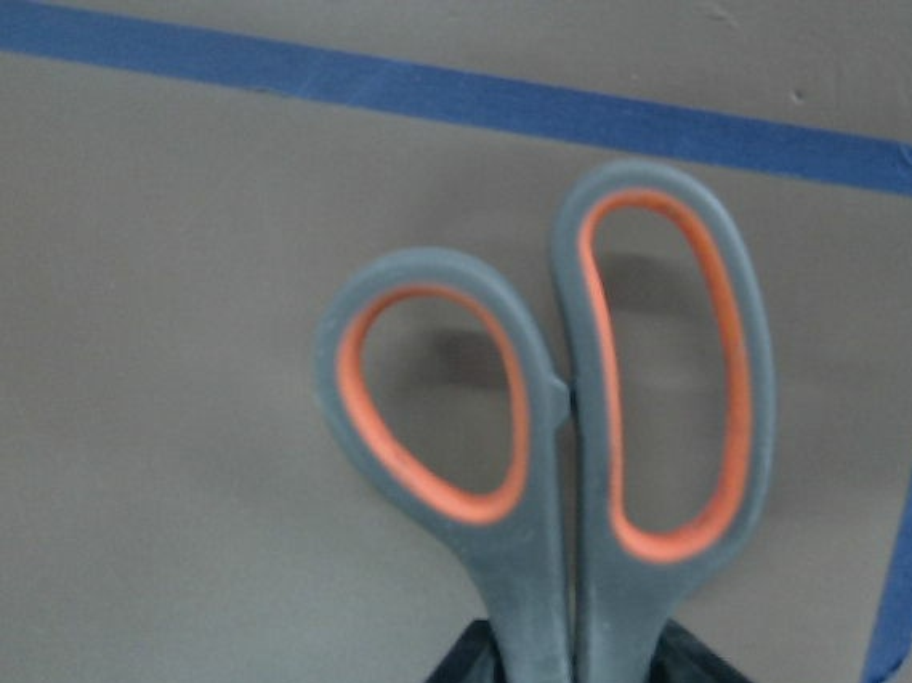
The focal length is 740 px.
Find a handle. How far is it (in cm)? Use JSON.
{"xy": [635, 573], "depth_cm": 15.0}
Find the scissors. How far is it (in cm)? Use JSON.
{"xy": [574, 669], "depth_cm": 15.3}
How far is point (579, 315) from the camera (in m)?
0.149
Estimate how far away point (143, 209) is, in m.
0.151
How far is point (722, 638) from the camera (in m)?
0.167
